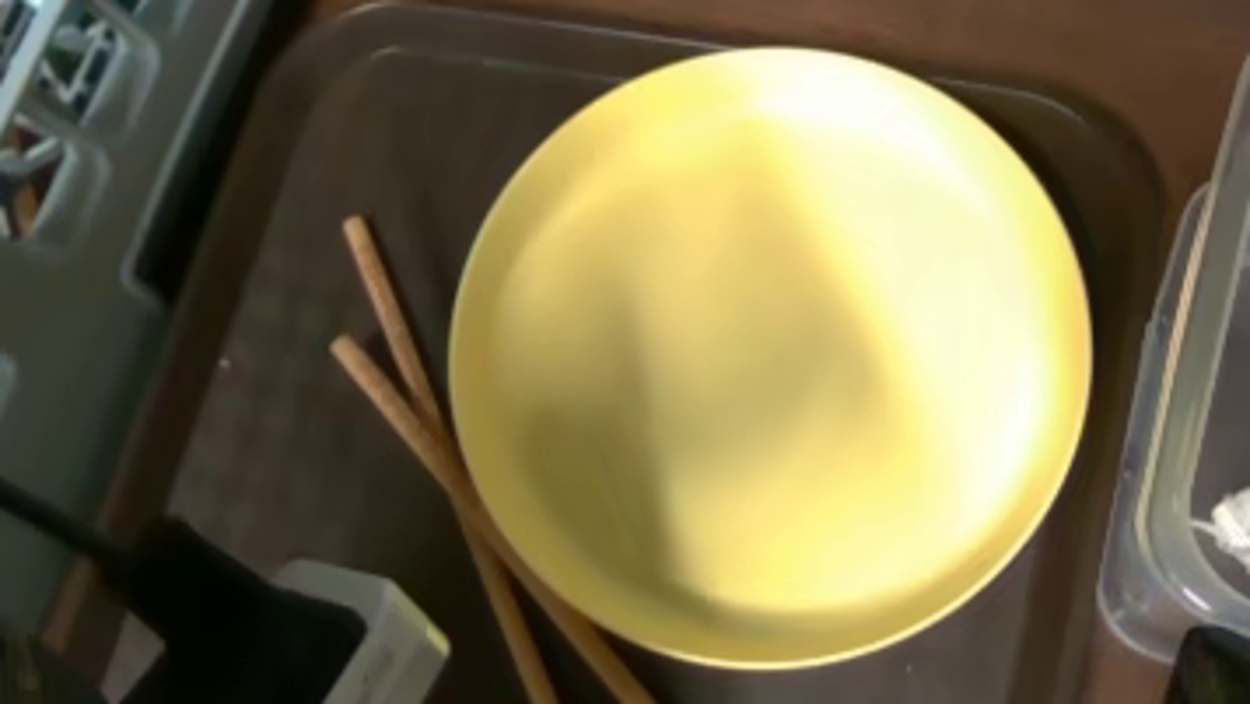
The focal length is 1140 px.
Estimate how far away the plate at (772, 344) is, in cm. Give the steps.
Physical size ~ 18.6 cm
Edge pixels: (547, 582), (995, 134)
Size in pixels = sqrt((995 - 547)**2 + (582 - 134)**2) = 634 px
Distance from the camera = focal length * physical size / size in pixels = 1140 * 18.6 / 634 = 33.4 cm
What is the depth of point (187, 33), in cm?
38.1
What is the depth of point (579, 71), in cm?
39.3
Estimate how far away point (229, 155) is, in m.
0.41
